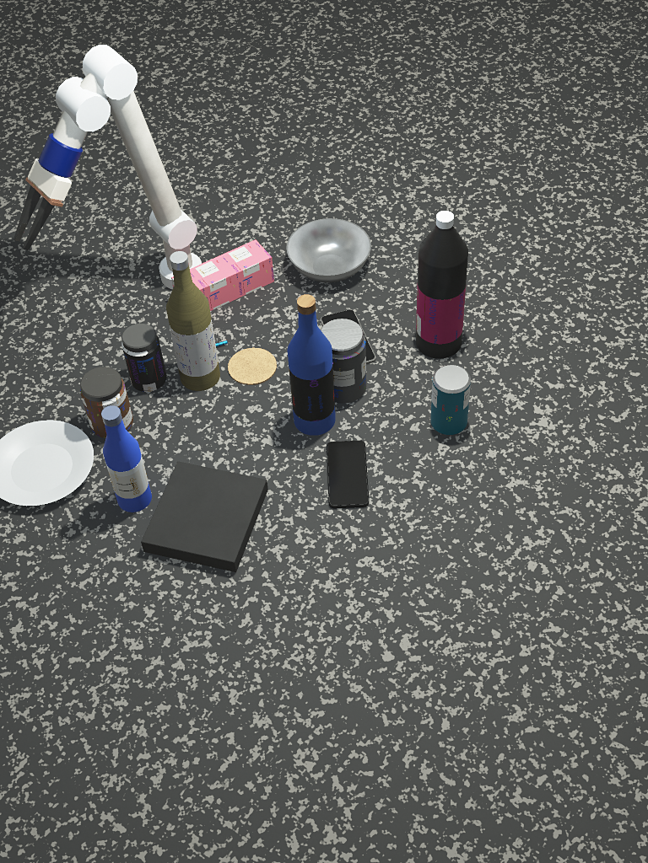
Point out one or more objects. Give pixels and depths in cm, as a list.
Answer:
- plate (43, 462): 211.7 cm
- bowl (328, 249): 243.8 cm

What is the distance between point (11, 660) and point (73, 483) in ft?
1.12

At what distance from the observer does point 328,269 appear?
7.889 ft

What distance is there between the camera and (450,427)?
6.896ft

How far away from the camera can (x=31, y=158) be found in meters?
2.68

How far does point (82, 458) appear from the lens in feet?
6.92

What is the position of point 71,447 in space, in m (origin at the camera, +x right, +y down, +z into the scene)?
(-0.454, 0.030, 2.130)

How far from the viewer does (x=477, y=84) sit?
2.79m

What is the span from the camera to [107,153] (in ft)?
8.79

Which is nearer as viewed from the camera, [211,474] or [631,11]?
[211,474]

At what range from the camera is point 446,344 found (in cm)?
221.4

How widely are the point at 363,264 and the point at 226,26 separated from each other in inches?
39.34

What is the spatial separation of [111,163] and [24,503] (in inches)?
37.48

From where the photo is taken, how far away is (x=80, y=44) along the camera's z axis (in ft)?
9.73

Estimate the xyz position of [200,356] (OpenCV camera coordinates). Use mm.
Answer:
(-224, -137, 2144)

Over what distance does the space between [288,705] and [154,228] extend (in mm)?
993

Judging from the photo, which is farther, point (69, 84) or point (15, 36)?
point (15, 36)

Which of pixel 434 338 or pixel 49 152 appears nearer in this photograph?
pixel 49 152
